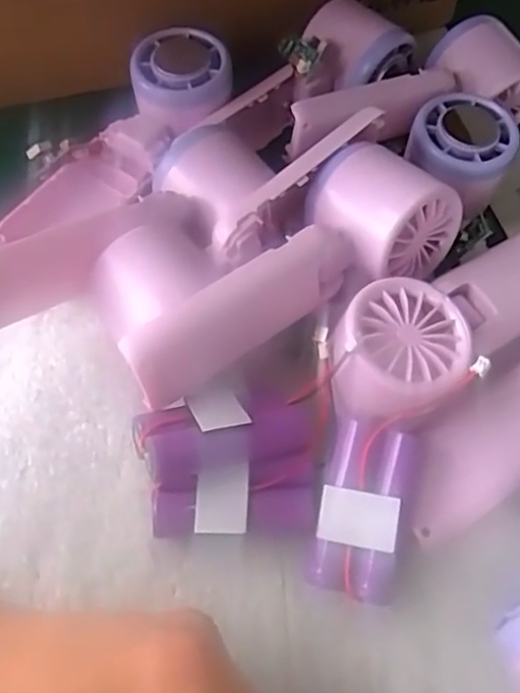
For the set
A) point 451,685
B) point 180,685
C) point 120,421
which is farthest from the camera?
point 120,421

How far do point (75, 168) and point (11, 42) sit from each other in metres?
0.085

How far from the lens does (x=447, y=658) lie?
26.8cm

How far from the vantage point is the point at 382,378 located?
0.849 feet

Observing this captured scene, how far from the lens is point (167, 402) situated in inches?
10.84

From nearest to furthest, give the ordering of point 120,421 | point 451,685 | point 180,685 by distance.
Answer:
point 180,685 → point 451,685 → point 120,421

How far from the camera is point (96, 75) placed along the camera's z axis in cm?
39.6

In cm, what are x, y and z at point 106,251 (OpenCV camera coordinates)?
(-6.7, -4.2, 28.2)

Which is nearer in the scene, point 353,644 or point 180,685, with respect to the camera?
point 180,685

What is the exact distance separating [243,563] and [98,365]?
0.113m

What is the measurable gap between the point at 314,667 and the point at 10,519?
0.138 metres

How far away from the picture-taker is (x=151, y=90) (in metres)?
0.340

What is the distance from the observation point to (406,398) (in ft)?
0.856

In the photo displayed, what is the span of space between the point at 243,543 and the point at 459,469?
0.098 meters

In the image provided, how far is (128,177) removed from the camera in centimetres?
35.0

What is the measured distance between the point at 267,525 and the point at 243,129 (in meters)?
0.214

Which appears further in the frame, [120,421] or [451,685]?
[120,421]

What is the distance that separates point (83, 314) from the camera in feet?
1.057

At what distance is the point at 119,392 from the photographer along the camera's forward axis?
311mm

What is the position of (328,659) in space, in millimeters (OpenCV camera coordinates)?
(27, 121, 269)

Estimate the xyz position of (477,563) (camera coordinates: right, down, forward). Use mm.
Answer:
(90, 88, 278)

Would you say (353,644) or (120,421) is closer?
(353,644)

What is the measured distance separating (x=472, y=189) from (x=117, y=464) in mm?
225
